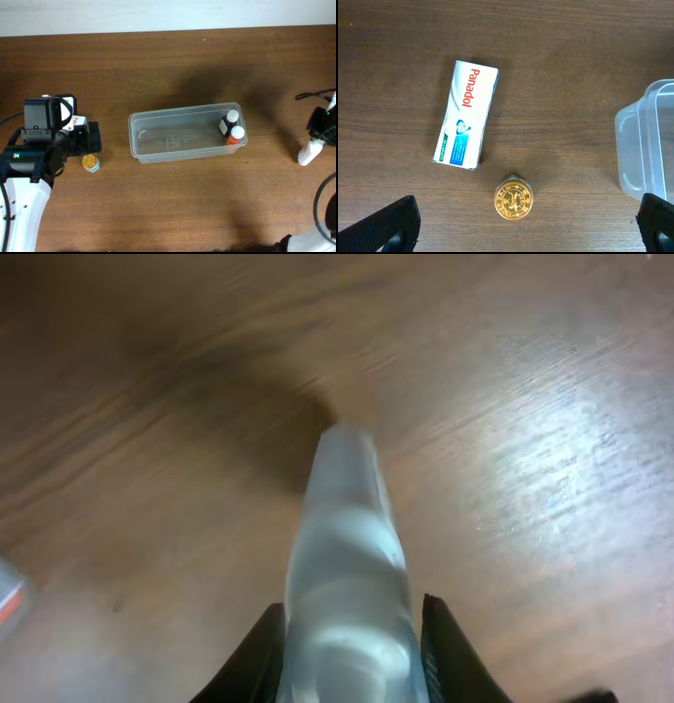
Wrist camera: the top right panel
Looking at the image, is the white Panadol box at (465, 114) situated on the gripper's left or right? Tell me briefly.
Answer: Should be left.
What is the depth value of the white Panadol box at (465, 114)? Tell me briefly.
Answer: About 258 millimetres from the camera.
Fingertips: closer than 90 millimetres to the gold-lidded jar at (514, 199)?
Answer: no
